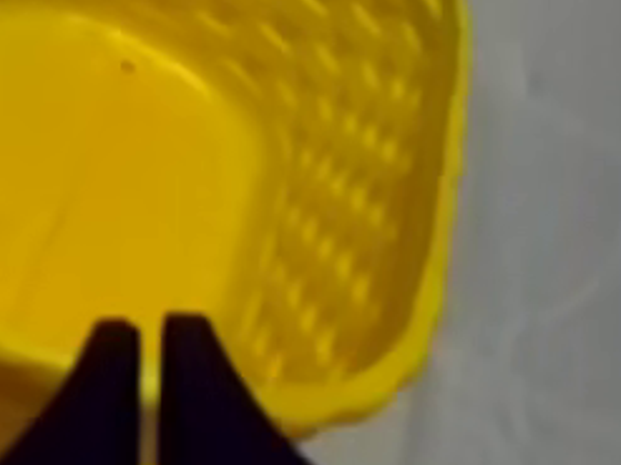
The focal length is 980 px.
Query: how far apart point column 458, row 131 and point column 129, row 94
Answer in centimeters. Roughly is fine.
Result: roughly 14 centimetres
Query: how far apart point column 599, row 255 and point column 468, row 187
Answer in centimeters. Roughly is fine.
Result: roughly 8 centimetres
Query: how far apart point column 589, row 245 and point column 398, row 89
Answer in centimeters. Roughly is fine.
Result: roughly 17 centimetres
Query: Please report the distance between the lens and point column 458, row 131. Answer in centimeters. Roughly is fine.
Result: 28 centimetres or so.
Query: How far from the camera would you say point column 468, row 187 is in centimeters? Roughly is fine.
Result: It's 43 centimetres away.
